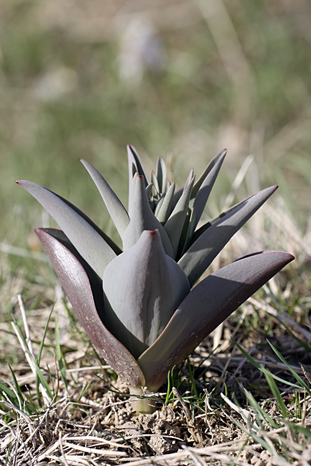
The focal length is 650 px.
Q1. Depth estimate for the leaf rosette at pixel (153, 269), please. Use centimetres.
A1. 36.1 centimetres

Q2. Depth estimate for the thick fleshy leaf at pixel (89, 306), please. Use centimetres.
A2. 38.8 centimetres

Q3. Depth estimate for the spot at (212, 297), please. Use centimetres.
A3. 37.9 centimetres

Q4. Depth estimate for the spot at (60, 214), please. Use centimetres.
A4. 39.8 centimetres

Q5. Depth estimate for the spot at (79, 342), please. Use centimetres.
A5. 53.0 centimetres

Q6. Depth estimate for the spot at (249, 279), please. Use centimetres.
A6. 38.0 centimetres

